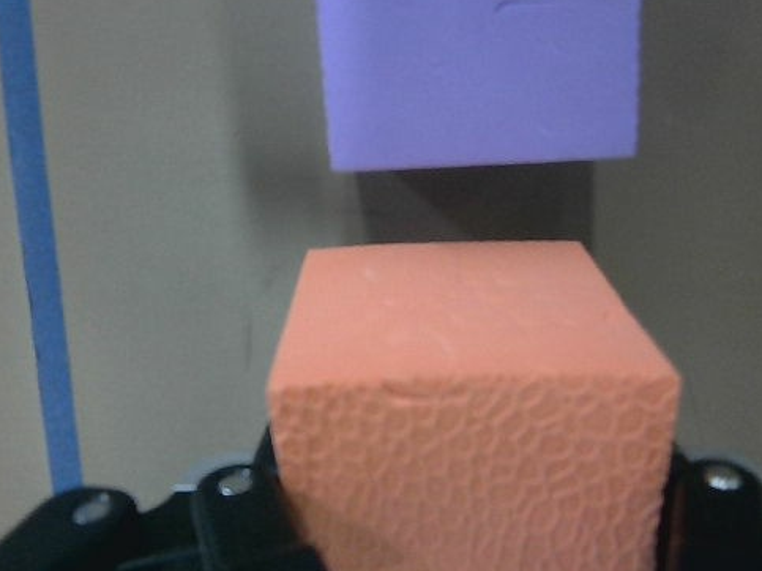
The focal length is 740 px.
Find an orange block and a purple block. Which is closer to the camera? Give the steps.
Orange block: at (470, 404), depth ≈ 10.6 cm
Purple block: at (478, 10), depth ≈ 13.7 cm
Comparison: 10.6 < 13.7
Answer: orange block
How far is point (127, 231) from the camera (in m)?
0.21
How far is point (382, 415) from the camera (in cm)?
10.7
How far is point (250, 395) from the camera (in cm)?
22.3
